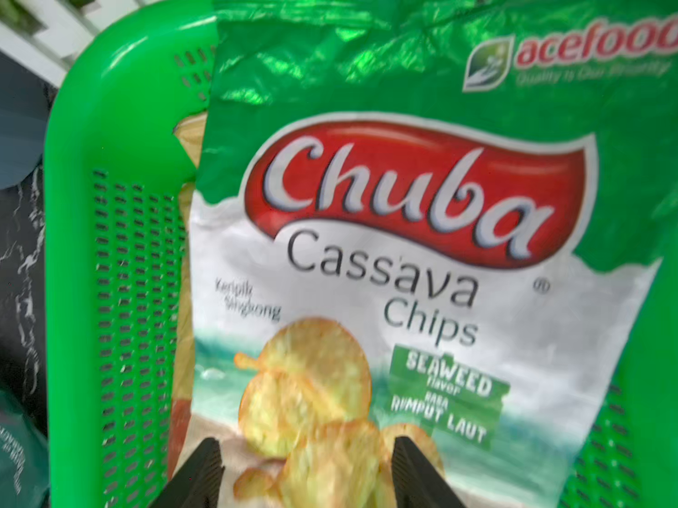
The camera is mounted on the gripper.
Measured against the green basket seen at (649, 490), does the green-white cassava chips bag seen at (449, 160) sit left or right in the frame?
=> left
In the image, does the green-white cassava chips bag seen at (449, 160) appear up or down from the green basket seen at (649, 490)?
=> up
